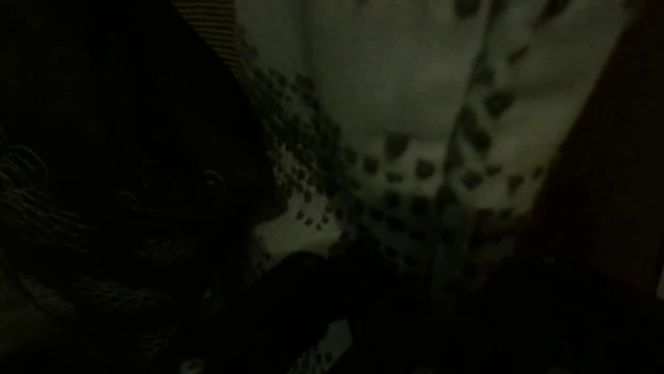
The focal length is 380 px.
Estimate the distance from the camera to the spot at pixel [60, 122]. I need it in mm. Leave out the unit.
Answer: 172
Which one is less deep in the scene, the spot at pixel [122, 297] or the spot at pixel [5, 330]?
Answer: spot at pixel [122, 297]
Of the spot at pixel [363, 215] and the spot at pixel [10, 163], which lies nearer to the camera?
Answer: spot at pixel [363, 215]
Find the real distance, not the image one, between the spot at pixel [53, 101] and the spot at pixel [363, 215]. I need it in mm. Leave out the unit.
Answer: 152
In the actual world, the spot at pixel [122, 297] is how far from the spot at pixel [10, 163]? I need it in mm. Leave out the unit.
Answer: 150
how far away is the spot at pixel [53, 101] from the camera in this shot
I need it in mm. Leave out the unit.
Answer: 170
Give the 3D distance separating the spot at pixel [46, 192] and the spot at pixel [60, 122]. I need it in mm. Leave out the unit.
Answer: 38
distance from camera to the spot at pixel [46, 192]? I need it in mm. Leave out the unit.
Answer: 185
